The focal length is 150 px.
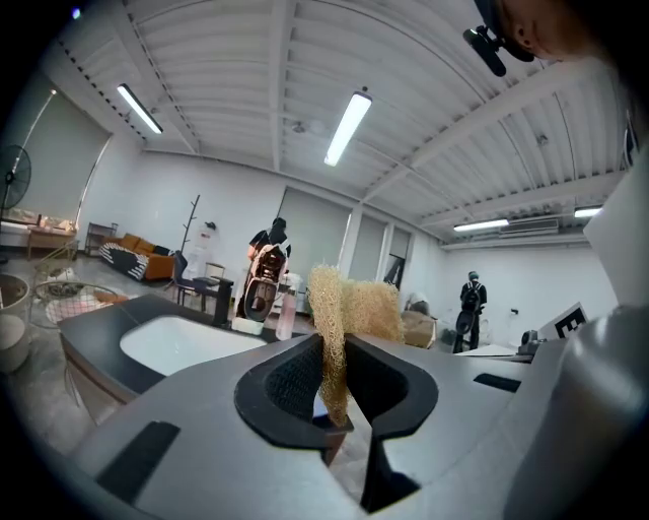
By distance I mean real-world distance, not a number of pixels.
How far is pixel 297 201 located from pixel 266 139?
138.1 centimetres

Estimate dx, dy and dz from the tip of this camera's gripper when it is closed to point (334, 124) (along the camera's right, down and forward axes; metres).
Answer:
(0.044, -1.839, 1.545)

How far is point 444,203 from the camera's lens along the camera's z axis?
8.796 feet

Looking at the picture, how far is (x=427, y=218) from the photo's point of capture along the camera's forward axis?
347.8 cm

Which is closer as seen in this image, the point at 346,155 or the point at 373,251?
the point at 346,155

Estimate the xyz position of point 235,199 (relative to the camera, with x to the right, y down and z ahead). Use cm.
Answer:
(-189.5, -119.7, 269.7)

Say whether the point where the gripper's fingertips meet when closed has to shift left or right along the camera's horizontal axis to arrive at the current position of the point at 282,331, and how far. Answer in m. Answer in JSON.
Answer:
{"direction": "left", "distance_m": 0.192}

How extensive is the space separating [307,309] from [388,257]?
7.854ft

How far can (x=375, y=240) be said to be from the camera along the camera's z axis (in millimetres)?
3699

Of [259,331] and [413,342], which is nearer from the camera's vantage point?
[259,331]

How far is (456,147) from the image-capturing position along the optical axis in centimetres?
137.5

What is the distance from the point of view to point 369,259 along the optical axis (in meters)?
3.635

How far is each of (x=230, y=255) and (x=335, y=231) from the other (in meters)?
2.235

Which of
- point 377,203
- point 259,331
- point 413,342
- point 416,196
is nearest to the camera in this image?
point 259,331

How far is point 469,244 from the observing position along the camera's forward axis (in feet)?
10.870

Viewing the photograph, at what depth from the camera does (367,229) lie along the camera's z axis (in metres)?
3.637

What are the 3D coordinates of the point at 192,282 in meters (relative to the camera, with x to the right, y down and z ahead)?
(-1.904, 0.328, 1.694)

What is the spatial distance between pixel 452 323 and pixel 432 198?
3.288m

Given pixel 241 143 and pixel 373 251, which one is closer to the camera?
pixel 241 143

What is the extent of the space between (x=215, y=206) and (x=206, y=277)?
55.98 inches

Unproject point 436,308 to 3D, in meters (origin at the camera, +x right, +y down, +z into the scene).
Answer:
(3.260, 1.508, 4.064)

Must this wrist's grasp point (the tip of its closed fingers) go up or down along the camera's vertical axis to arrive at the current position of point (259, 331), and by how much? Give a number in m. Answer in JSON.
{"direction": "down", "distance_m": 0.234}

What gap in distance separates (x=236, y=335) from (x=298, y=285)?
6.840 ft

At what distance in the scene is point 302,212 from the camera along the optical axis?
126.83 inches

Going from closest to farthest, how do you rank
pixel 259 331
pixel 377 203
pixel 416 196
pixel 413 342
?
pixel 259 331
pixel 413 342
pixel 416 196
pixel 377 203

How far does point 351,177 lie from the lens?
2814 millimetres

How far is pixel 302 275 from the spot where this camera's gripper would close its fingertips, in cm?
313.5
